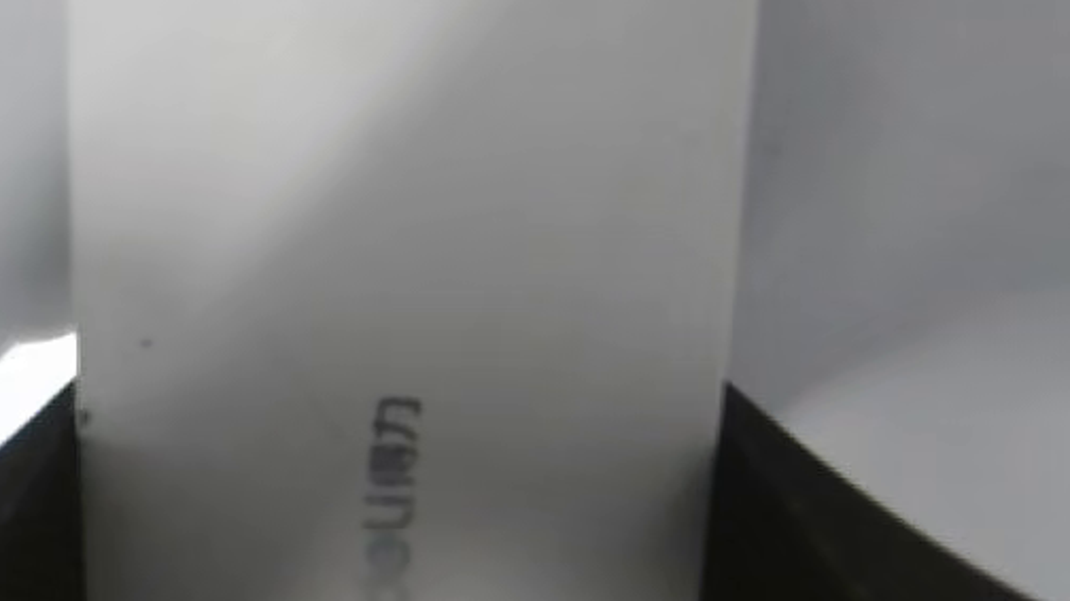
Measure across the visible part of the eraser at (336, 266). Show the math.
True span ≈ 5.9 cm
Opposite edges: (73, 266), (735, 266)
Span in the image = 735 - 73 = 662 px
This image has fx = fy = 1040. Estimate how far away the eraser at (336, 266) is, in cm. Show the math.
Depth = focal length · true span / span in the image = 1040 · 5.9 / 662 = 9.3 cm
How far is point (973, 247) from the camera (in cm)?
14.4
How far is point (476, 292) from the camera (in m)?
0.093
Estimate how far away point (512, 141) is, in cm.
9.2
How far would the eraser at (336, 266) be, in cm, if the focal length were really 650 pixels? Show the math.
Depth = focal length · true span / span in the image = 650 · 5.9 / 662 = 5.8 cm
